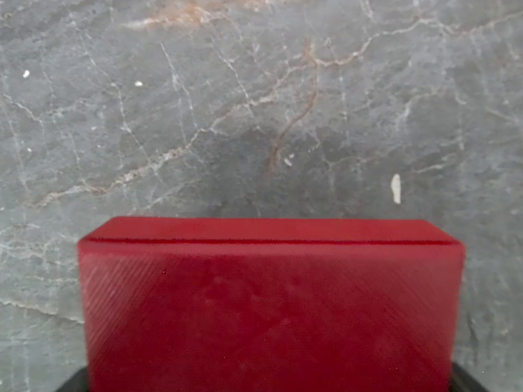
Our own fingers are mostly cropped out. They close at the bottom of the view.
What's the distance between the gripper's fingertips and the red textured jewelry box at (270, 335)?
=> 2.7 cm
